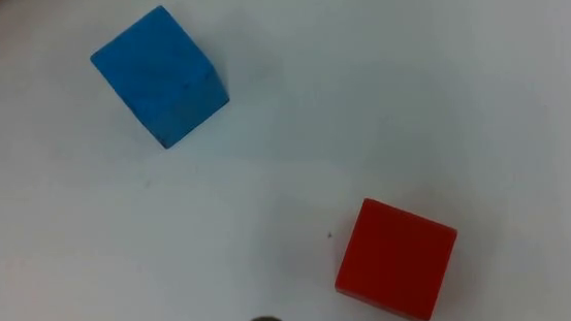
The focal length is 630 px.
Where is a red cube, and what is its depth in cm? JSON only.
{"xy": [393, 265], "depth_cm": 30.8}
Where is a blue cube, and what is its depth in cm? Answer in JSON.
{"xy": [153, 64], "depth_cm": 34.0}
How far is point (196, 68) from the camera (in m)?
0.338
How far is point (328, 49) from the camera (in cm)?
38.9
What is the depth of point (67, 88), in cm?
39.1
